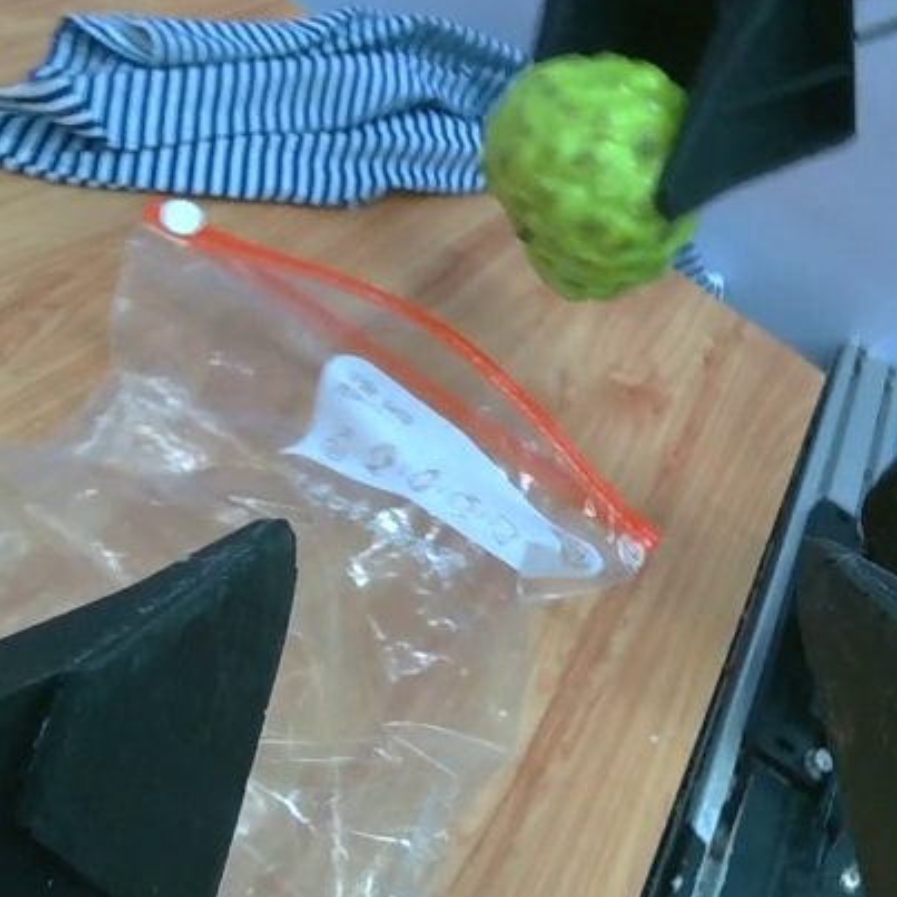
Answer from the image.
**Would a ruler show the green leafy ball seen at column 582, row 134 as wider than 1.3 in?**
Yes.

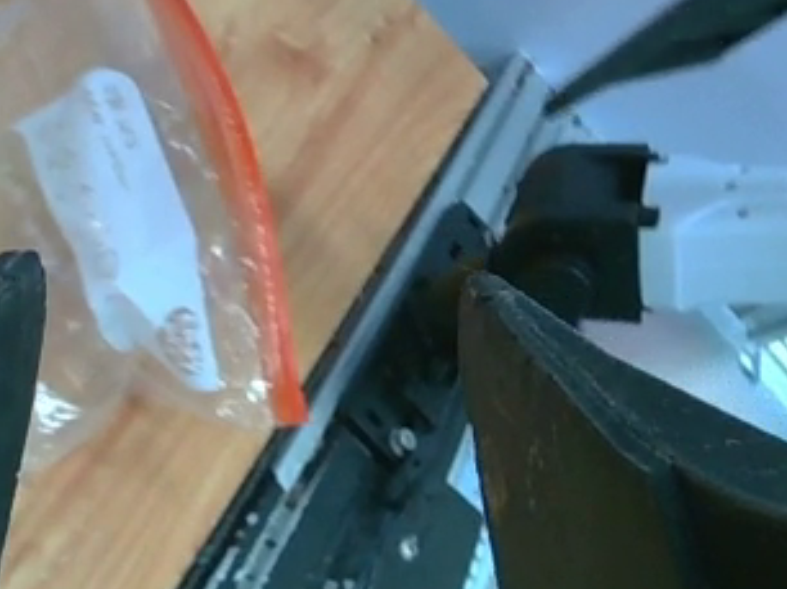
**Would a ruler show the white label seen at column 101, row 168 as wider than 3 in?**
No.

